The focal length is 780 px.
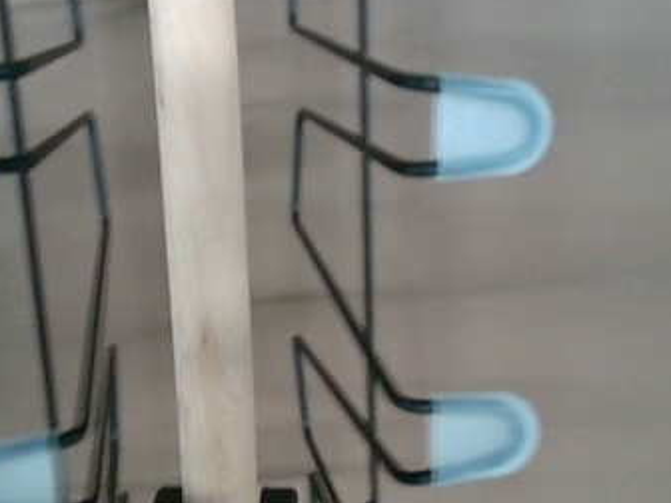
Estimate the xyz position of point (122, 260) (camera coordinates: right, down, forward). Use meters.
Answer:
(-0.097, 0.004, 0.347)

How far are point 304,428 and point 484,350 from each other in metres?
0.094

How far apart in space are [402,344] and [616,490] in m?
0.137

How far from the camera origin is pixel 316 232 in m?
0.349

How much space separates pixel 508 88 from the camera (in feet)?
0.504

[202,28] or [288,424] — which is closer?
[202,28]

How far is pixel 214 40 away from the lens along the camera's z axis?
121 millimetres

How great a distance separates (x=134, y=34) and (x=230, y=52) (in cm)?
21.4

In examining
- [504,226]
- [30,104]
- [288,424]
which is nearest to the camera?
[30,104]

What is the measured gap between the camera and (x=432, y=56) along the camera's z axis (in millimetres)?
330

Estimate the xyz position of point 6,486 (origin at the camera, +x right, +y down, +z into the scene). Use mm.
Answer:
(-65, 47, 149)

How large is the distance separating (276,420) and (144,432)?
0.065 meters

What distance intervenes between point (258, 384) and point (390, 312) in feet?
0.241

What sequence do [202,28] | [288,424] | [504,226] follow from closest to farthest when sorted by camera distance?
[202,28] → [504,226] → [288,424]

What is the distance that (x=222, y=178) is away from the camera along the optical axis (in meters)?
0.127

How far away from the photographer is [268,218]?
0.346m

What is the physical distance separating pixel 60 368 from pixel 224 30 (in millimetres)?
281

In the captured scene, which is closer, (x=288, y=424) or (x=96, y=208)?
(x=96, y=208)

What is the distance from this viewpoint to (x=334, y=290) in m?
0.358

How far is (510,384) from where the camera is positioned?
0.378 metres

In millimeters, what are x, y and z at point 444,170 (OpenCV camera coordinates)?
(22, -16, 159)

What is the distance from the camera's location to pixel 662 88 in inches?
13.40

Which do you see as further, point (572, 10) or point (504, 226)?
point (504, 226)
